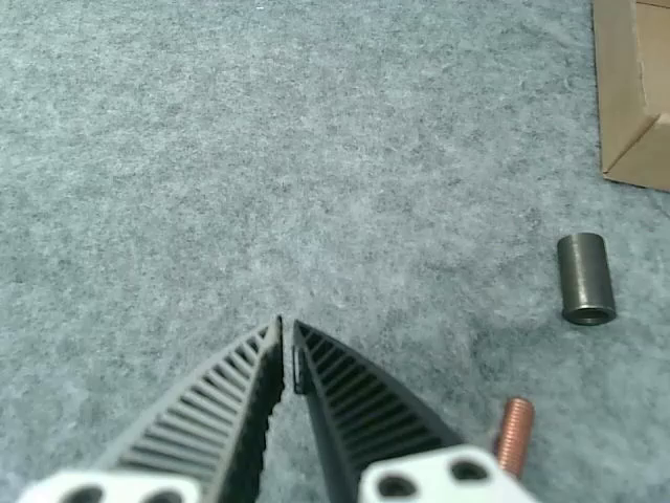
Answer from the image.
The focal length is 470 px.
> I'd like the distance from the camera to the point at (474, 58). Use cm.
22.5
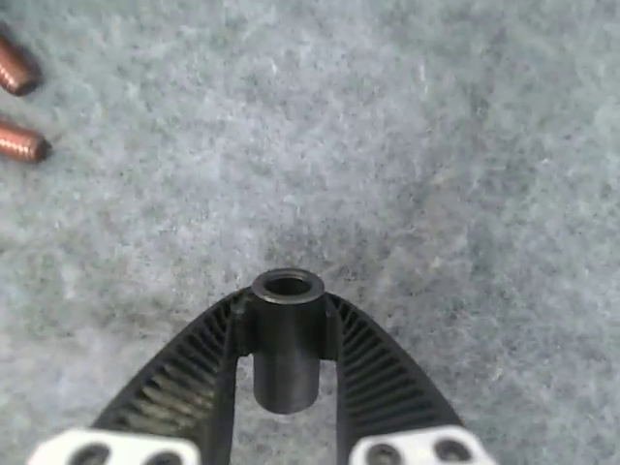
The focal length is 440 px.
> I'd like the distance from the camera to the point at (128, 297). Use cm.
13.7
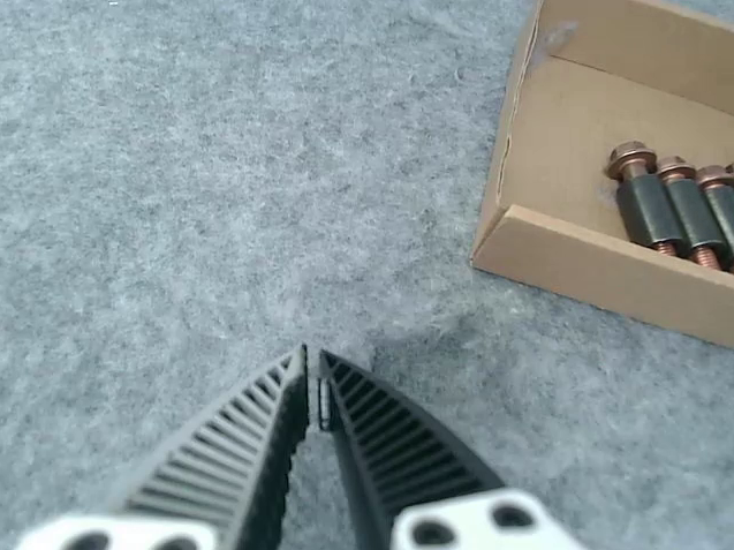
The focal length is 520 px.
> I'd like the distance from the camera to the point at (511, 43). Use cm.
25.9
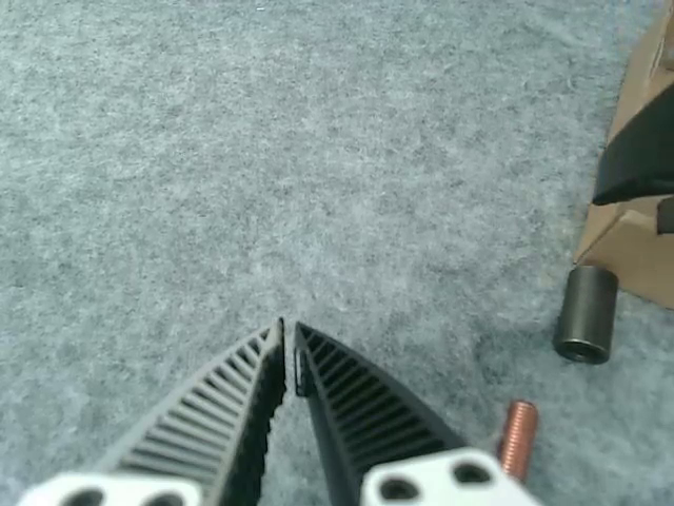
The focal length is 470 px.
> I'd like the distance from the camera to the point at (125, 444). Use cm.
8.7
